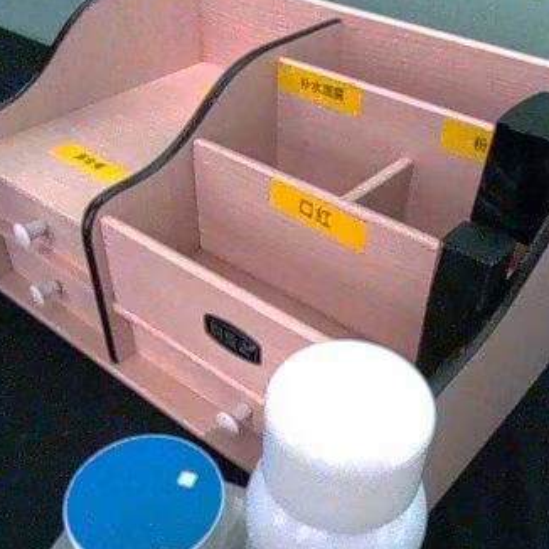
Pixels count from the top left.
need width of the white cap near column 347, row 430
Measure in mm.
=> 33 millimetres
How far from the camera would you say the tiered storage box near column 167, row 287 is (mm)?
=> 274 millimetres
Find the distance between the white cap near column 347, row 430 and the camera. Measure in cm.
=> 12.9 centimetres
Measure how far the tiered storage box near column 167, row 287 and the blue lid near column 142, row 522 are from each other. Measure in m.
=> 0.101 metres
